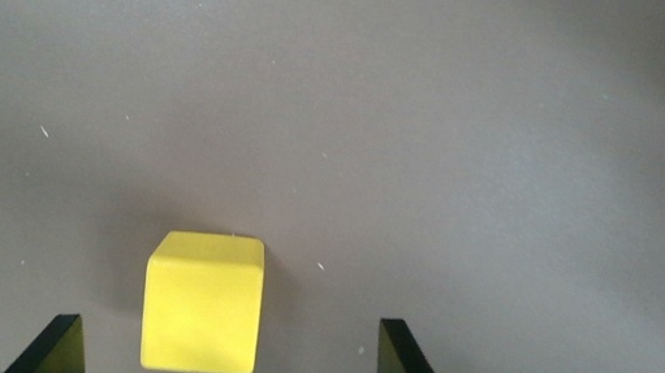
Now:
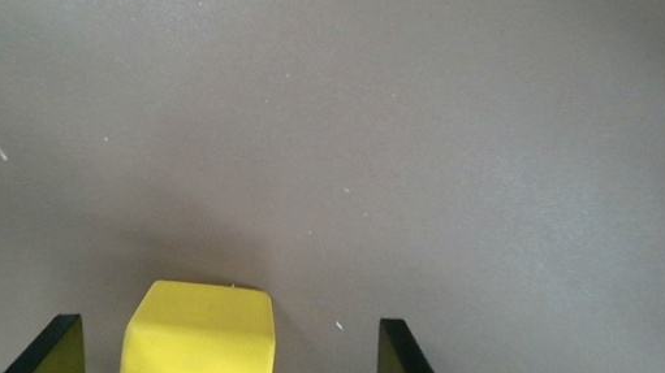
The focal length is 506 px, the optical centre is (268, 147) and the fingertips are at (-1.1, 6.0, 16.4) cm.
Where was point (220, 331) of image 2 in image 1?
[220, 263]
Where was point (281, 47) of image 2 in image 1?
[268, 39]
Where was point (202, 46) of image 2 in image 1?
[202, 39]
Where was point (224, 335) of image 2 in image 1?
[223, 265]
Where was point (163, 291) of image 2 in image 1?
[176, 238]
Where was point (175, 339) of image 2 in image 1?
[185, 268]
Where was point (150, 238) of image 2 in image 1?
[164, 197]
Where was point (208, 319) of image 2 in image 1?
[212, 254]
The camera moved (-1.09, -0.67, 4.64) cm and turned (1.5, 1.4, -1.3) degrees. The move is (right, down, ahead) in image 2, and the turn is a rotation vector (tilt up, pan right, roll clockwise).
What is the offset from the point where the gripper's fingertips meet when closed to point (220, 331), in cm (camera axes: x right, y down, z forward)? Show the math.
Match in image 1: (220, 263)
Lens distortion: small
Without the rotation = (220, 263) rotated by (-1.5, -1.4, 1.3) degrees = (204, 276)
Shift in y = 276 − 331 = -55 px
Pixels from centre = 276 − 147 = 129 px
Depth = (focal length × move down − pixels from centre × move ahead) ÷ shift = (506 × (-0.67) − 129 × 4.64) ÷ (-55) = (-339.02 − 598.56) ÷ (-55) = -937.58 ÷ (-55) = 17.0 cm
Right of the camera = (x − centre x) × depth ÷ focal length = (220 − 268) × 17.0 ÷ 506 = -1.6 cm
Down from the camera = (y − centre y) × depth ÷ focal length = (331 − 147) × 17.0 ÷ 506 = 6.2 cm
From the fingertips = (right, down, depth) − fingertips = (-1.6, 6.2, 17.0) − (-1.1, 6.0, 16.4) = (-0.5, 0.2, 0.6) cm
Would the fingertips close on that exact spot? maybe
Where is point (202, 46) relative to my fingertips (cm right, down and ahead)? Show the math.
Match in image 1: (202, 39)
Lens distortion: small
Without the rotation = (202, 39) rotated by (-1.5, -1.4, 1.3) degrees = (192, 51)
Shift in x = 192 − 202 = -10 px
Pixels from centre = 192 − 268 = -76 px
Depth = (focal length × move right − pixels from centre × move ahead) ÷ shift = (506 × (-1.09) − (-76) × 4.64) ÷ (-10) = (-551.54 − (-352.64)) ÷ (-10) = -198.9 ÷ (-10) = 19.9 cm
Right of the camera = (x − centre x) × depth ÷ focal length = (202 − 268) × 19.9 ÷ 506 = -2.6 cm
Down from the camera = (y − centre y) × depth ÷ focal length = (46 − 147) × 19.9 ÷ 506 = -4.0 cm
From the fingertips = (right, down, depth) − fingertips = (-2.6, -4.0, 19.9) − (-1.1, 6.0, 16.4) = (-1.5, -10.0, 3.5) cm
Would the fingertips close on that exact spot? no
